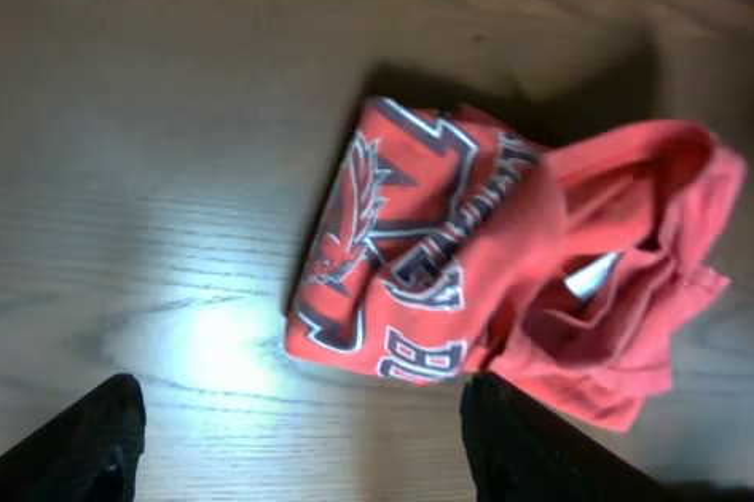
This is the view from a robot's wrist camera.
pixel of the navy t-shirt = not in frame
the T-shirt seen at <491, 273> left-right relation to gripper = right
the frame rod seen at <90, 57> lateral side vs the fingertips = no frame rod in this image
